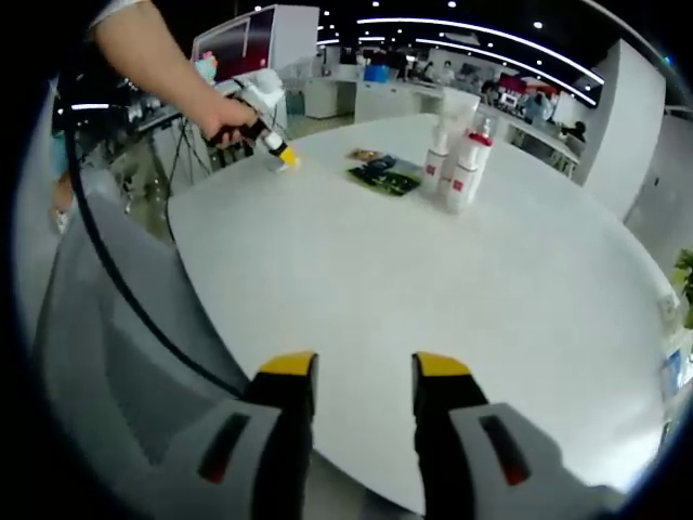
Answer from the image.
Which one is less deep in the scene, the white table at 433,282 or the green packet at 387,177? The white table
Which one is less deep in the scene, point 236,307 or the gold packet at 364,155? Point 236,307
Which one is less deep in the scene, point 206,116 or point 367,89? Point 206,116
